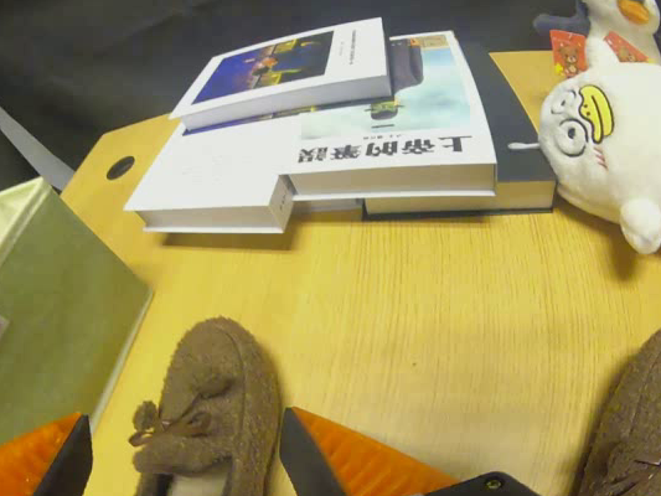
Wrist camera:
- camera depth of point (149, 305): 360 millimetres
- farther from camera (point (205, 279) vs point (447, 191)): point (205, 279)
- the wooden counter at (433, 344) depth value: 265 millimetres
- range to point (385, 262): 321 millimetres
